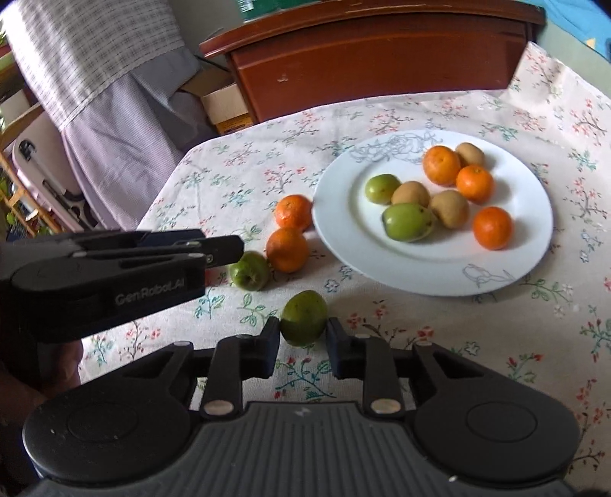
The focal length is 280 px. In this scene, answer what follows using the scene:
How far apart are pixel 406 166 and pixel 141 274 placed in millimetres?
240

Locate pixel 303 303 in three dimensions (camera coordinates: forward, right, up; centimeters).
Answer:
(14.3, 0.1, -2.3)

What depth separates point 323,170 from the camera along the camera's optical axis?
283 millimetres

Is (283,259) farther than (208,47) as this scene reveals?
No

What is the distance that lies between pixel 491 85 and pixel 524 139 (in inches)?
5.10

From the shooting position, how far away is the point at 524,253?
0.15 metres

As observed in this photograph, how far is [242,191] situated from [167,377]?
0.882 ft

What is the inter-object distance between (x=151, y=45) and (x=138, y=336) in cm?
57.2

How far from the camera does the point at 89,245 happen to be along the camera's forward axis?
0.14 metres

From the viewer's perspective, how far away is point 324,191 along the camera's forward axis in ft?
0.79

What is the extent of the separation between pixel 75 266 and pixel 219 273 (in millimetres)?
147

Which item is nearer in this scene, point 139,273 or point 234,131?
point 139,273

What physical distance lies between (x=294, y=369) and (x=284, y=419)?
11.4 centimetres

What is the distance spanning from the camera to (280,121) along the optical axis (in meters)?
0.39

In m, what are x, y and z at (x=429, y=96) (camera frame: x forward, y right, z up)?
(0.326, 0.181, 0.226)

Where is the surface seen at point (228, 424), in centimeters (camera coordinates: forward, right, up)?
(5.1, -1.5, -3.5)

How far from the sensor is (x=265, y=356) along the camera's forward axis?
97mm

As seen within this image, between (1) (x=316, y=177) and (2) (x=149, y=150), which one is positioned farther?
(2) (x=149, y=150)

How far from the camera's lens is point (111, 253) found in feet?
0.36

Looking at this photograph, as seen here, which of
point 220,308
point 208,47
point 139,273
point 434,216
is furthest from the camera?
point 208,47

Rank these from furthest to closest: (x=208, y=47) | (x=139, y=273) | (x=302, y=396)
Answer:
(x=208, y=47), (x=302, y=396), (x=139, y=273)

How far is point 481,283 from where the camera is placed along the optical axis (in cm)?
14.5

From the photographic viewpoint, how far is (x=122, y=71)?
38.9 centimetres
